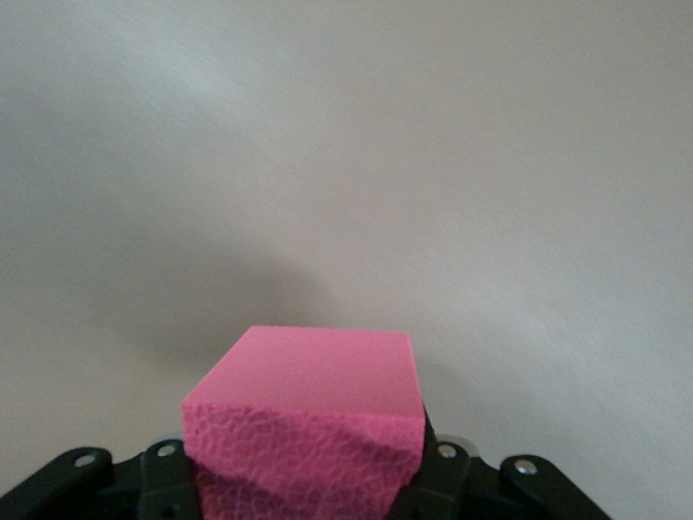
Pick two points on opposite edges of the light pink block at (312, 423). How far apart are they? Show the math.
Actual span ~ 6.1 cm
Opposite edges: (183, 423), (423, 423)
Span in the image = 423 - 183 = 240 px
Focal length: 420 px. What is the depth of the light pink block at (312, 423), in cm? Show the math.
Distance from the camera = focal length * actual span / span in the image = 420 * 6.1 / 240 = 10.7 cm
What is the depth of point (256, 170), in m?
0.222
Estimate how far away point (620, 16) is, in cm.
22.1
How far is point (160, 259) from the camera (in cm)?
22.4
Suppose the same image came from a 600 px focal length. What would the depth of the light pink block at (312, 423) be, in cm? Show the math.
Distance from the camera = focal length * actual span / span in the image = 600 * 6.1 / 240 = 15.2 cm
